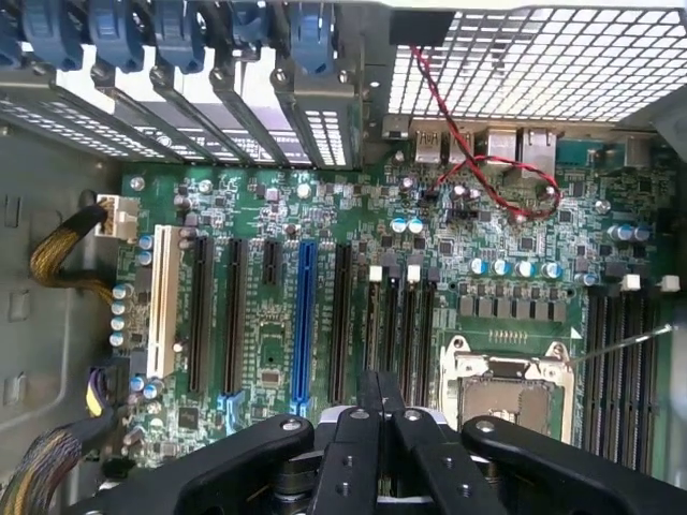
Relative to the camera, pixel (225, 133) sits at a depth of 18.9 cm.
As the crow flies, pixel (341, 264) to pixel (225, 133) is 9.2 cm.
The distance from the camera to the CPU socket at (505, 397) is 23.8 cm.
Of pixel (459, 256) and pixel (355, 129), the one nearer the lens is pixel (355, 129).
